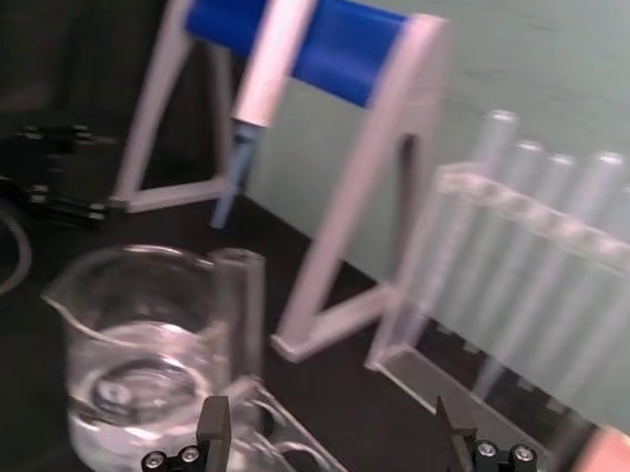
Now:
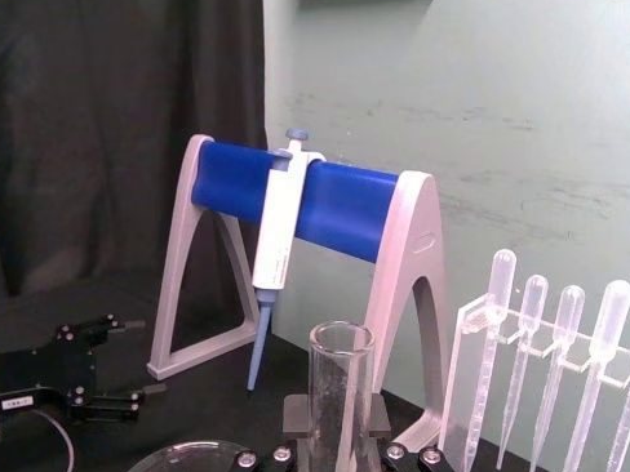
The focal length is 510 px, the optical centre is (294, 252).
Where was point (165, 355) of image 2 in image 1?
[134, 190]
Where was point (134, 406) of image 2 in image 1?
[99, 216]
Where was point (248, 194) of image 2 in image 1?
[243, 21]
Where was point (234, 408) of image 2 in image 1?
[195, 251]
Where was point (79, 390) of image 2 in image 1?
[40, 187]
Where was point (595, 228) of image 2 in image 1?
[584, 144]
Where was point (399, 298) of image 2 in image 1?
[384, 148]
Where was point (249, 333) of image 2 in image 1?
[221, 187]
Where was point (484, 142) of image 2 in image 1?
[497, 35]
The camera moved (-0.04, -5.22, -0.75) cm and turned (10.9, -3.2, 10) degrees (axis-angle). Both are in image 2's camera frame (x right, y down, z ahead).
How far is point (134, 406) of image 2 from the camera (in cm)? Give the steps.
Same point in image 1: (99, 216)
Lens distortion: small
With the camera's turn undone = (99, 216) rotated by (-10.9, 3.2, -10) degrees = (134, 344)
Shift in y = 344 - 406 = -62 px
Pixels from centre = 344 - 252 = 92 px
Depth = (focal length · move down - pixels from centre · move ahead) / shift = (510 · (-5.22) - 92 · (-0.75)) / (-62) = (-2662.2 - (-69)) / (-62) = -2593.2 / (-62) = 41.8 cm
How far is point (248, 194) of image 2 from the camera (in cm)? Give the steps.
Same point in image 1: (243, 21)
Lens distortion: small
With the camera's turn undone = (243, 21) rotated by (-10.9, 3.2, -10) degrees = (245, 139)
Shift in y = 139 - 194 = -55 px
Pixels from centre = 139 - 252 = -113 px
Depth = (focal length · move down - pixels from centre · move ahead) / shift = (510 · (-5.22) - (-113) · (-0.75)) / (-55) = (-2662.2 - 84.75) / (-55) = -2746.95 / (-55) = 49.9 cm
